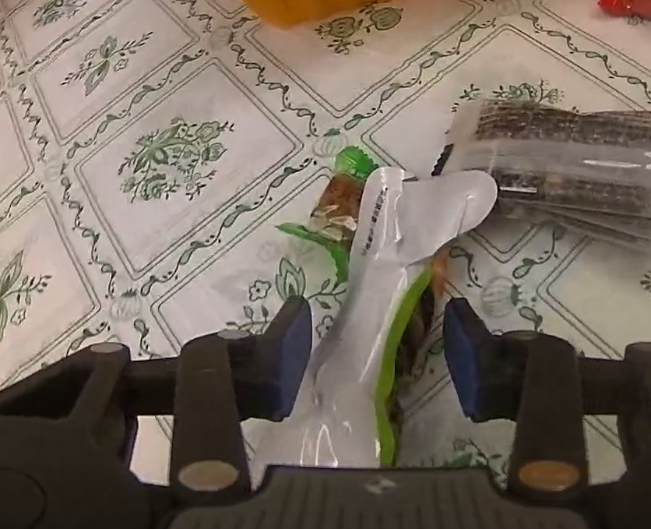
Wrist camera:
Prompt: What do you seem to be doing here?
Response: I seem to be lining up my gripper to pick up a packet from the table.

Prompt: What's the length of the vector from the silver-and-green snack pouch at [376, 283] to the spot at [608, 330], in mm?
Response: 74 millimeters

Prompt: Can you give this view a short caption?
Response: A black gripper reaches toward wrapped packets on a floral tablecloth.

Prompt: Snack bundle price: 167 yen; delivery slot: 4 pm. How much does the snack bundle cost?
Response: The snack bundle costs 167 yen.

Prompt: How far is the spot at [18, 33] from where the picture was taken, in mm?
Response: 318 millimeters

Prompt: Relative to the camera, is the silver-and-green snack pouch at [376, 283] nearer than the spot at [228, 283]?
Response: yes

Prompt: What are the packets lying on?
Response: A patterned tablecloth

